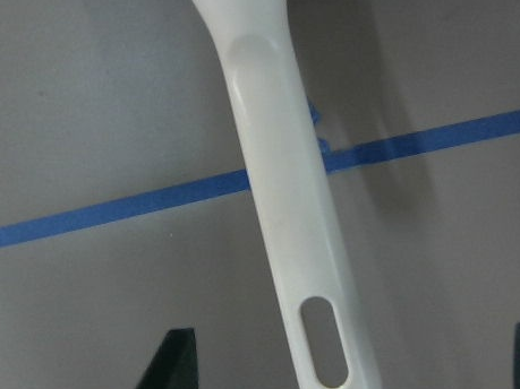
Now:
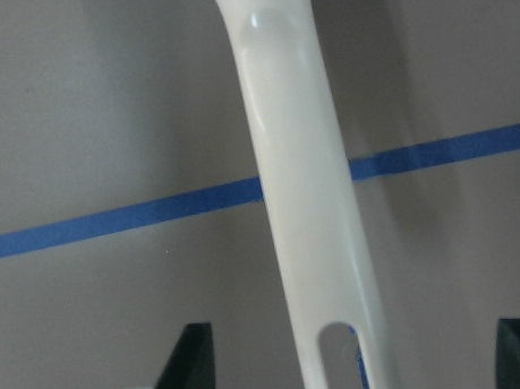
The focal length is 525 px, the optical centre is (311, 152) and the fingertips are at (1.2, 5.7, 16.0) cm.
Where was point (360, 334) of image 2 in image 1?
[335, 306]
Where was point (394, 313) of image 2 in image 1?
[376, 286]
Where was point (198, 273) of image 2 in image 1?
[201, 253]
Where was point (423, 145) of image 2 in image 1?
[397, 137]
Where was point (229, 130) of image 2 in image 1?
[223, 128]
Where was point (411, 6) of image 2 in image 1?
[383, 14]
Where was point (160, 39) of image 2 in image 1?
[158, 46]
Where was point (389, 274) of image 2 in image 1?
[370, 252]
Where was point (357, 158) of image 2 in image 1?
[339, 150]
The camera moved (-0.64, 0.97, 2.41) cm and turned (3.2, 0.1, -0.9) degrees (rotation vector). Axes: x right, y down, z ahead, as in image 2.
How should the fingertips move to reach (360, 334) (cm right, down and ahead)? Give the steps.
In image 1: (335, 306)
Lens distortion: small
Without the rotation = (335, 306) rotated by (-3.2, -0.1, 0.9) degrees = (332, 339)
Shift in x = 332 - 360 = -28 px
Pixels from centre = 332 - 311 = 21 px
Depth = (focal length * move right - pixels from centre * move ahead) / shift = (525 * (-0.64) - 21 * 2.41) / (-28) = (-336 - 50.61) / (-28) = -386.61 / (-28) = 13.8 cm
Right of the camera = (x - centre x) * depth / focal length = (360 - 311) * 13.8 / 525 = 1.3 cm
Down from the camera = (y - centre y) * depth / focal length = (334 - 152) * 13.8 / 525 = 4.8 cm
From the fingertips = (right, down, depth) - fingertips = (1.3, 4.8, 13.8) - (1.2, 5.7, 16.0) = (0.1, -0.9, -2.2) cm
If I closed now, would that point be between the fingertips? maybe
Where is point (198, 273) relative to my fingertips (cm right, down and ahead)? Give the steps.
In image 1: (201, 253)
Lens distortion: small
Without the rotation = (201, 253) rotated by (-3.2, -0.1, 0.9) degrees = (197, 282)
Shift in y = 282 - 273 = 9 px, too small to triangulate
Depth by eye: about 22.1 cm
Right of the camera = (x - centre x) * depth / focal length = (198 - 311) * 22.1 / 525 = -4.8 cm
Down from the camera = (y - centre y) * depth / focal length = (273 - 152) * 22.1 / 525 = 5.1 cm
From the fingertips = (right, down, depth) - fingertips = (-4.8, 5.1, 22.1) - (1.2, 5.7, 16.0) = (-6.0, -0.6, 6.1) cm
If I closed now, would that point be between the fingertips? no
